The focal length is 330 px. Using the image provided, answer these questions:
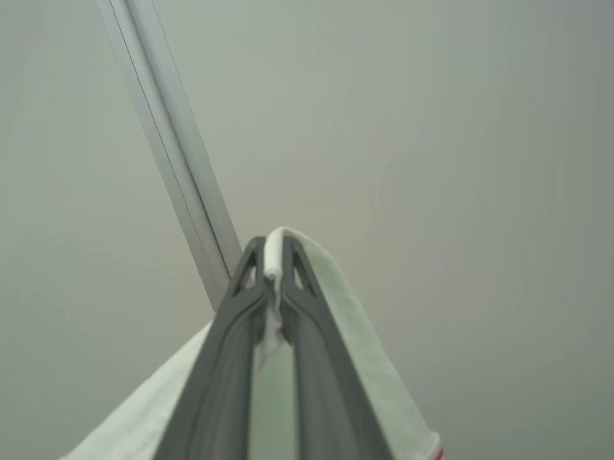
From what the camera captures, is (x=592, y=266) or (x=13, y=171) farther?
(x=13, y=171)

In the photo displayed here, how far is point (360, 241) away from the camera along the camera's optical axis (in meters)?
0.43

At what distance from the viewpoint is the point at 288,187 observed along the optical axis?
1.408ft

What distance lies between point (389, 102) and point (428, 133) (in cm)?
6.0

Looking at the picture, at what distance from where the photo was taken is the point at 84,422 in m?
0.51

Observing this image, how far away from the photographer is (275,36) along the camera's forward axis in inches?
15.89

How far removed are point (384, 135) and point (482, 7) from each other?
176 millimetres

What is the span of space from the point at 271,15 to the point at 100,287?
44.9cm

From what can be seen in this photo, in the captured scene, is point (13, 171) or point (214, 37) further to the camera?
point (13, 171)

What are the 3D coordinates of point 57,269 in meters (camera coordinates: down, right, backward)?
(0.062, -0.385, -0.472)

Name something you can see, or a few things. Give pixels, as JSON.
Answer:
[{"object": "white sleeve", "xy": [360, 339]}]

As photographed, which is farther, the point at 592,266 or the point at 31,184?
the point at 31,184

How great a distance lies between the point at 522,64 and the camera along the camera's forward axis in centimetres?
38.8

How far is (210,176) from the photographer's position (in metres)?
0.44

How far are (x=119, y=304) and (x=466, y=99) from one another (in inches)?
21.40

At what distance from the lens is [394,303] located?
440 millimetres

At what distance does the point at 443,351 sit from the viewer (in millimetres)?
449

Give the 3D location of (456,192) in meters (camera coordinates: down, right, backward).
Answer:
(-0.046, 0.180, -0.413)
